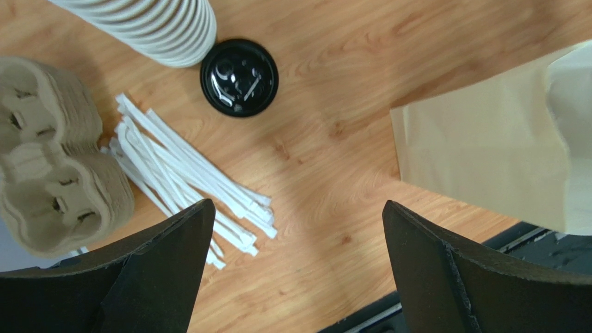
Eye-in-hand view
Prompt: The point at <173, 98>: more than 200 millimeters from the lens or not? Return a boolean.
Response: True

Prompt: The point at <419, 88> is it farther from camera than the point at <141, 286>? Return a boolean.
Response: True

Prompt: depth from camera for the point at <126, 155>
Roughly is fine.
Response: 415 millimeters.

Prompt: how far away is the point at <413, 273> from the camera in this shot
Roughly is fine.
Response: 108 millimeters.

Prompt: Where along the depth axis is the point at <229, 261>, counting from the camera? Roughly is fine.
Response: 459 millimeters.

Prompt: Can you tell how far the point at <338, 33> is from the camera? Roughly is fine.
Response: 432 millimeters.

